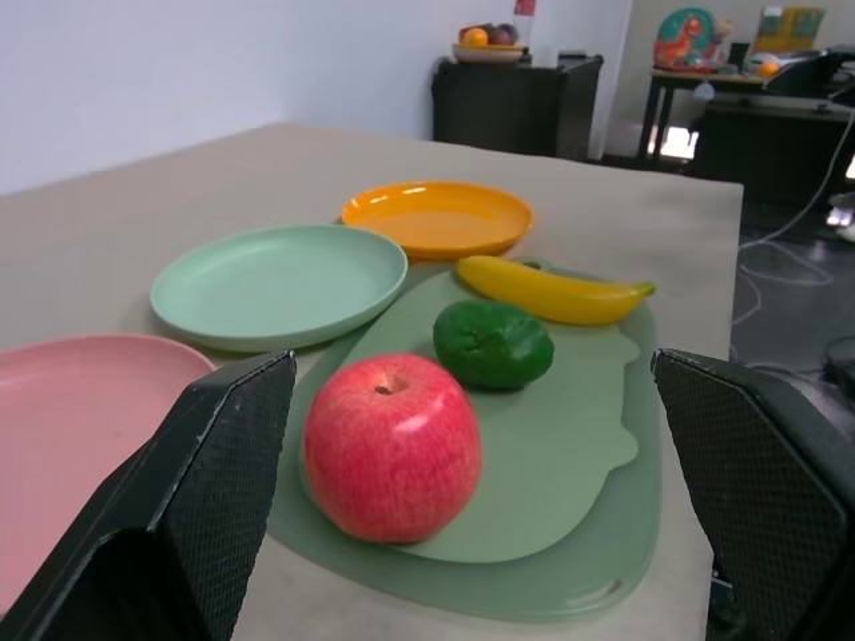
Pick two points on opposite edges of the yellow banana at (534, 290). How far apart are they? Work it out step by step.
True span ≈ 13.1 cm
Edges: (464, 279), (635, 307)
Span in pixels = √((635 − 464)² + (307 − 279)²) = 173 px
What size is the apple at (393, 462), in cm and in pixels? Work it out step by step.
True span ≈ 7.9 cm
Edges: (377, 356), (406, 542)
Span in pixels = √((406 − 377)² + (542 − 356)²) = 188 px
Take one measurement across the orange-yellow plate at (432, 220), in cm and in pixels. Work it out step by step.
True span ≈ 18.9 cm
Edges: (342, 220), (532, 220)
Span in pixels = 532 − 342 = 190 px
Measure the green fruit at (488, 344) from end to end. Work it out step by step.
True span ≈ 7.0 cm
Edges: (433, 340), (553, 350)
Span in pixels = √((553 − 433)² + (350 − 340)²) = 120 px
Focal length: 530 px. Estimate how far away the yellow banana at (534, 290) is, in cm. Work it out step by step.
Depth = focal length × true span / span in pixels = 530 × 13.1 / 173 = 40.1 cm
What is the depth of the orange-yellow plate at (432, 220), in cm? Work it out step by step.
Depth = focal length × true span / span in pixels = 530 × 18.9 / 190 = 52.7 cm
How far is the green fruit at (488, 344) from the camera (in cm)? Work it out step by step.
Depth = focal length × true span / span in pixels = 530 × 7.0 / 120 = 30.9 cm
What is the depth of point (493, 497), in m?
0.252
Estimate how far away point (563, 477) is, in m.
0.264
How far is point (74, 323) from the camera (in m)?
0.381
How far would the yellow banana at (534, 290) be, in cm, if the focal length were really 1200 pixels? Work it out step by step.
Depth = focal length × true span / span in pixels = 1200 × 13.1 / 173 = 90.9 cm
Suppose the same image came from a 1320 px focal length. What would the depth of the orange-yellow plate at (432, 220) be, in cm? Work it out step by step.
Depth = focal length × true span / span in pixels = 1320 × 18.9 / 190 = 131.3 cm
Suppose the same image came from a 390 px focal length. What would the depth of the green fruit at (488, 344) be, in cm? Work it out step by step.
Depth = focal length × true span / span in pixels = 390 × 7.0 / 120 = 22.8 cm
